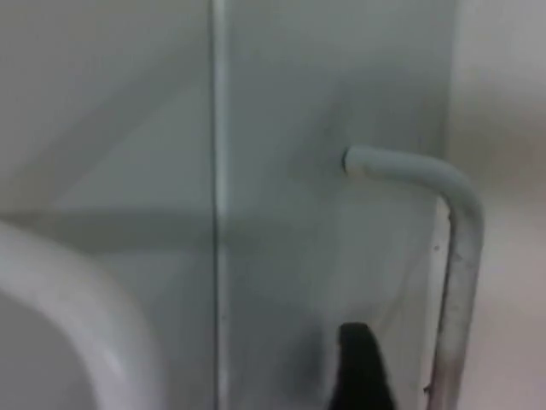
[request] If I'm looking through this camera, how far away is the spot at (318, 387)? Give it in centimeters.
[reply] 13.1 centimeters
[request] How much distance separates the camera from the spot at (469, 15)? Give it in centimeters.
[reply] 13.9 centimeters
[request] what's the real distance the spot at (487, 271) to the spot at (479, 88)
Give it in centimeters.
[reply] 5.1 centimeters
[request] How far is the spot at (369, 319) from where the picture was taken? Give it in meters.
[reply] 0.139 meters
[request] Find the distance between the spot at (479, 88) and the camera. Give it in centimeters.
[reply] 14.1 centimeters
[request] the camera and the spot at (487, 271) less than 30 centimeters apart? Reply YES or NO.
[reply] YES
